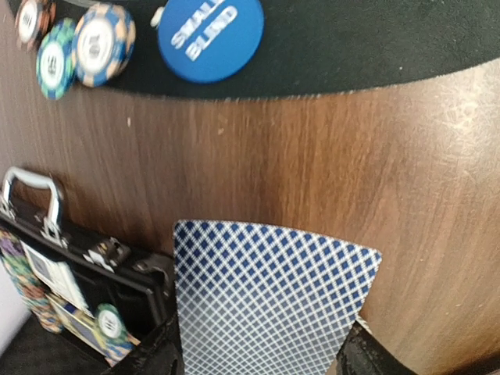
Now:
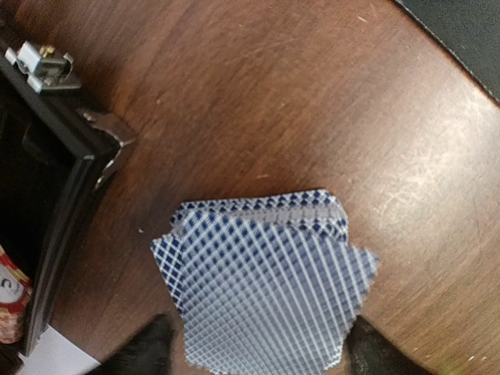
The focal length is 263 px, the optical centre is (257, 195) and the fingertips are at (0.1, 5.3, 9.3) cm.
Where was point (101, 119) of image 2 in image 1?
[149, 262]
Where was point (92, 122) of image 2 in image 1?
[144, 270]
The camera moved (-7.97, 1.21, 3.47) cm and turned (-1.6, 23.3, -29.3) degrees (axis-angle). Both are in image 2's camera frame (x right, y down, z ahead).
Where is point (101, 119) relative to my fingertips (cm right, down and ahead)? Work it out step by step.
Same point in image 1: (149, 262)
Lens distortion: significant, but it mostly cancels in the depth
Corrected for the turn = (149, 262) rotated by (1.6, -23.3, 29.3) degrees = (-33, 161)
Shift in x = -33 - 101 = -134 px
Pixels from centre = -33 - 257 = -290 px
Depth = (focal length * move right - pixels from centre * move ahead) / shift = (263 * (-7.97) - (-290) * 3.47) / (-134) = (-2096.11 - (-1006.3)) / (-134) = -1089.81 / (-134) = 8.1 cm
Right of the camera ~ -5.6 cm
Down from the camera ~ -2.8 cm
Offset = (right, down, depth) - fingertips = (-5.6, -2.8, 8.1) - (0.1, 5.3, 9.3) = (-5.7, -8.1, -1.2) cm
Would the fingertips close on that exact spot? no
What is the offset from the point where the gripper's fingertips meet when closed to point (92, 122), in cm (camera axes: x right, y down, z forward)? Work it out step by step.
Same point in image 1: (144, 270)
Lens distortion: significant, but it mostly cancels in the depth
Corrected for the turn = (144, 270) rotated by (1.6, -23.3, 29.3) degrees = (-48, 167)
Shift in x = -48 - 92 = -140 px
Pixels from centre = -48 - 257 = -305 px
Depth = (focal length * move right - pixels from centre * move ahead) / shift = (263 * (-7.97) - (-305) * 3.47) / (-140) = (-2096.11 - (-1058.35)) / (-140) = -1037.76 / (-140) = 7.4 cm
Right of the camera ~ -5.5 cm
Down from the camera ~ -2.5 cm
Offset = (right, down, depth) - fingertips = (-5.5, -2.5, 7.4) - (0.1, 5.3, 9.3) = (-5.6, -7.8, -1.9) cm
Would the fingertips close on that exact spot? no
